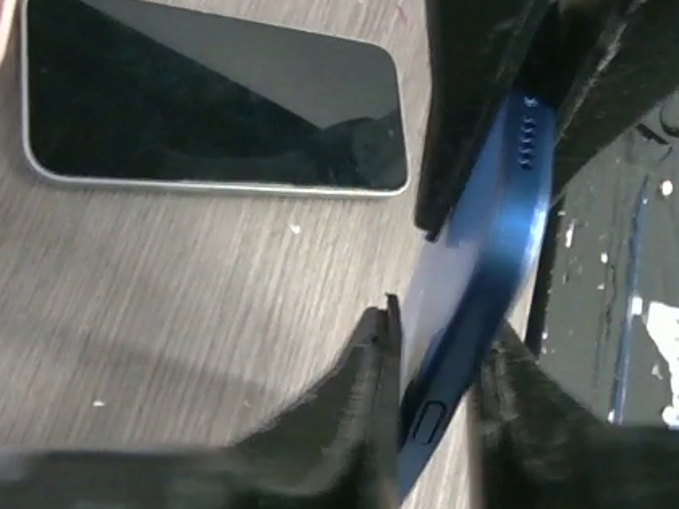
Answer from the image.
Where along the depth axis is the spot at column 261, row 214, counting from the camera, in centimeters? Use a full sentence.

The estimated depth of the spot at column 261, row 214 from the camera is 28.1cm.

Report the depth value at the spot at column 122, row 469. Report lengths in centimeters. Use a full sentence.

The camera sees the spot at column 122, row 469 at a depth of 3.6cm.

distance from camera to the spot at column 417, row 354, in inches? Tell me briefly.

The spot at column 417, row 354 sits 4.5in from the camera.

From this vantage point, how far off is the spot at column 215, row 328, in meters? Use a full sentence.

From the lens, the spot at column 215, row 328 is about 0.264m away.

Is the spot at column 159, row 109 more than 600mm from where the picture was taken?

No

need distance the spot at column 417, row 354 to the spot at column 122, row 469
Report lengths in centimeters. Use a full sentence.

The estimated distance from the spot at column 122, row 469 to the spot at column 417, row 354 is 8.2cm.

